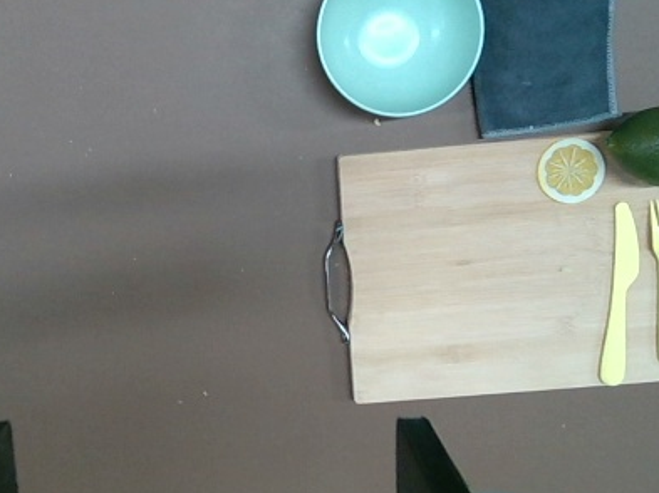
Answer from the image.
The lemon slice at pixel (x=572, y=165) wider than 89 millimeters?
a) Yes
b) No
b) No

How should the lemon slice at pixel (x=572, y=165) be displaced, using the camera's left/right, up/down and forward/back directions, so that it sits where the cutting board at pixel (x=483, y=275) is?
a) left: 72 millimeters, down: 101 millimeters, forward: 21 millimeters
b) left: 72 millimeters, up: 101 millimeters, forward: 21 millimeters
c) right: 72 millimeters, up: 101 millimeters, forward: 21 millimeters
d) right: 72 millimeters, down: 101 millimeters, forward: 21 millimeters
a) left: 72 millimeters, down: 101 millimeters, forward: 21 millimeters

